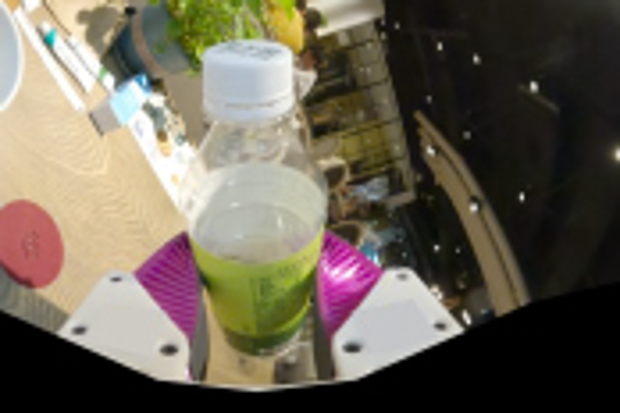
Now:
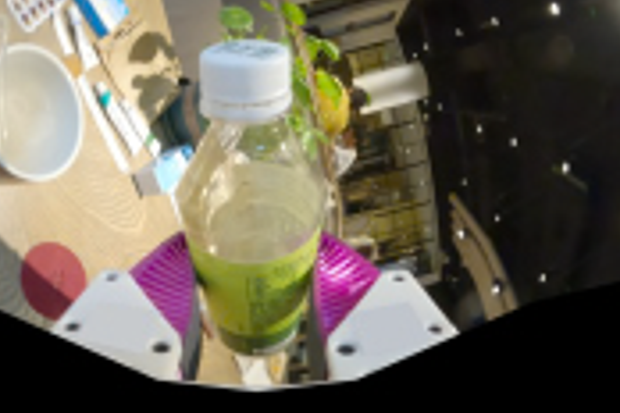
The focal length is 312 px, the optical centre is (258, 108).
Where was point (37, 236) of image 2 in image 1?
[2, 197]
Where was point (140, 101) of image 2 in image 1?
[87, 36]
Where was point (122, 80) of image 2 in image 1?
[66, 16]
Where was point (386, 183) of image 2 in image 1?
[350, 103]
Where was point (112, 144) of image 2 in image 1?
[63, 84]
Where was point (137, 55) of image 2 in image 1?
out of view
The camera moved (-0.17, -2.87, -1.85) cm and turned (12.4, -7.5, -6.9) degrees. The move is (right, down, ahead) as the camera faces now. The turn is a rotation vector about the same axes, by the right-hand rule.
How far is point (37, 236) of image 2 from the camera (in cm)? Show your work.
Same point in image 1: (2, 197)
Lens distortion: too large to triangulate
Estimated depth ≈ 23.3 cm
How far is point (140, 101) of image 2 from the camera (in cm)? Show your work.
Same point in image 1: (87, 36)
Lens distortion: too large to triangulate
Estimated depth ≈ 45.3 cm
